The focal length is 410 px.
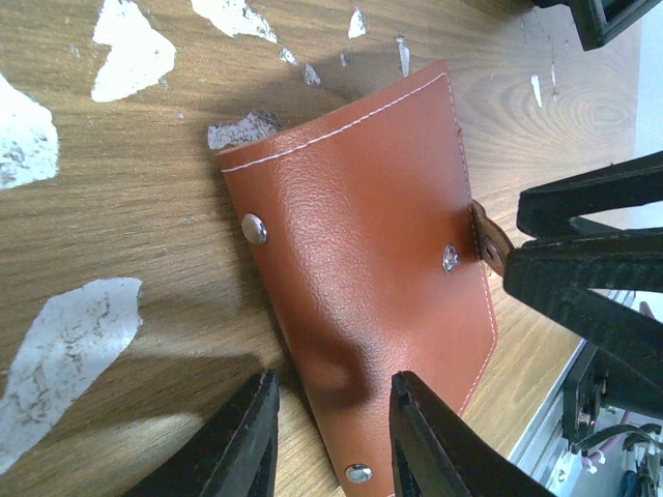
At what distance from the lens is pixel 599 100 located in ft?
1.140

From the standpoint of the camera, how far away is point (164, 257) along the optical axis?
0.078 m

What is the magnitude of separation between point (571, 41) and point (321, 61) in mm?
254

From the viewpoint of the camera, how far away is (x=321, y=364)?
94 millimetres

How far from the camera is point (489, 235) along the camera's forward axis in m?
0.123

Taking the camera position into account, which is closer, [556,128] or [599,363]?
[556,128]

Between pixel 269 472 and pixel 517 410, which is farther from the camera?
pixel 517 410

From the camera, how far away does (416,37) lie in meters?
0.135

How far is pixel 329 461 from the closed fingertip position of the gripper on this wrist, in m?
0.035

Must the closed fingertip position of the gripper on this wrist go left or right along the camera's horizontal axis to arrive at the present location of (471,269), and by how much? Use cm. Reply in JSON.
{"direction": "right", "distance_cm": 4.6}

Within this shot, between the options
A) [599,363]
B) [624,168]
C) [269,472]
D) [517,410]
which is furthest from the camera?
[599,363]

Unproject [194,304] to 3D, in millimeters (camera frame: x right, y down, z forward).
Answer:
(-28, 11, 83)

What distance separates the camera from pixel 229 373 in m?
0.091

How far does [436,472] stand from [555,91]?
26.5 cm

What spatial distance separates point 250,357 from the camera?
0.310ft

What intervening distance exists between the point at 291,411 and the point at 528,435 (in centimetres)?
23.0

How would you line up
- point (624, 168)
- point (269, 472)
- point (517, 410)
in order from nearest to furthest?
point (269, 472) → point (624, 168) → point (517, 410)

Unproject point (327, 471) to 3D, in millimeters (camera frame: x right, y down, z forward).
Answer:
(-1, 64, 118)

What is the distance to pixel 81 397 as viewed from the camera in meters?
0.069

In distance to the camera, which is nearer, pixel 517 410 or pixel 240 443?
pixel 240 443

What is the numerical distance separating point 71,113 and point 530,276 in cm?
10.5

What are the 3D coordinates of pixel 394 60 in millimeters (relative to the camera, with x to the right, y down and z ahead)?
(20, -60, 126)

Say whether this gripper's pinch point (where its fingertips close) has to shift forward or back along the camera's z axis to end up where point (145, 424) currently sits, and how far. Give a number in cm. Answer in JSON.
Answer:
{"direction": "back", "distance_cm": 1.8}

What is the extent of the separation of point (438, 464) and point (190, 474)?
0.118 feet

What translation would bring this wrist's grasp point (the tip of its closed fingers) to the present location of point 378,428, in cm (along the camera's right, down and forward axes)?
(1.2, 1.1, 1.0)

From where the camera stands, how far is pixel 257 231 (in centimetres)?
8.0

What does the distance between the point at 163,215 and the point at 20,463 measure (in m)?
0.046
